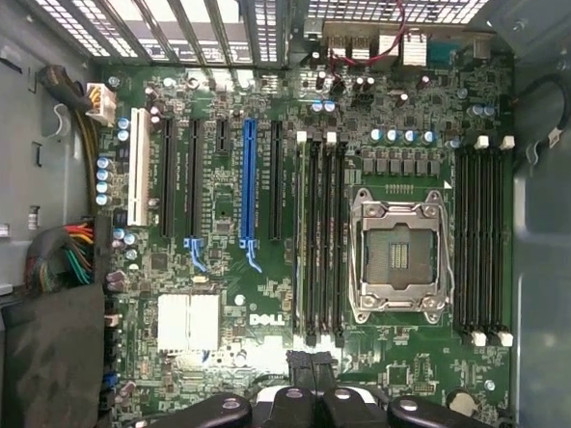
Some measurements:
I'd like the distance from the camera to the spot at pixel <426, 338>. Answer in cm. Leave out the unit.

29.0

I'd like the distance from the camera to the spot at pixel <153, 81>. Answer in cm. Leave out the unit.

29.5

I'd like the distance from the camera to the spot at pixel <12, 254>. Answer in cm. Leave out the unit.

21.0

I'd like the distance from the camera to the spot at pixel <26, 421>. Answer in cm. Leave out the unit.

18.6

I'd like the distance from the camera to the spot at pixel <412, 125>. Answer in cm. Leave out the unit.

29.7

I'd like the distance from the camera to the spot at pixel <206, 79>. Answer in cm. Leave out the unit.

29.6

